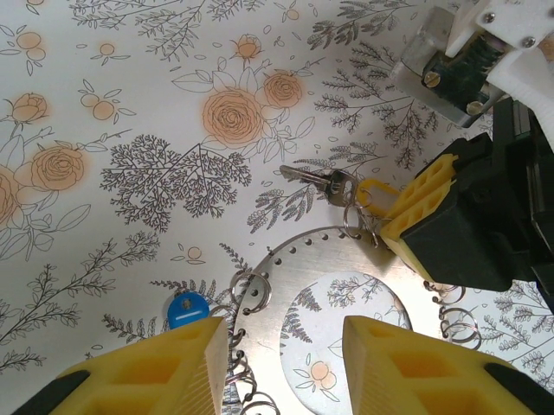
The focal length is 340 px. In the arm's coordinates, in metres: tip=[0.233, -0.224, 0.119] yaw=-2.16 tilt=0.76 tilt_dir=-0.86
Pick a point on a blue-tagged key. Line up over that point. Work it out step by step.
Blue-tagged key: pixel (187, 309)
Going straight down, the gripper lands at: (240, 317)
Gap right in the picture ≈ -0.029 m
Gap up in the picture ≈ 0.006 m
Picture right, in the arm's axes = (cos(yaw), sin(yaw)) = (cos(-2.16), sin(-2.16)) = (-0.556, -0.831)
Picture up, in the arm's axes = (-sin(yaw), cos(yaw)) = (0.831, -0.556)
Move = gap right · picture right + gap up · picture up = -0.029 · (-0.556, -0.831) + 0.006 · (0.831, -0.556) = (0.021, 0.021) m
Target = tip + move = (0.233, -0.224) + (0.021, 0.021) = (0.254, -0.203) m
Length of the move = √(0.021² + 0.021²) = 0.030 m
Already lined up (within 0.02 m)? 0.030 ≥ 0.02, so no
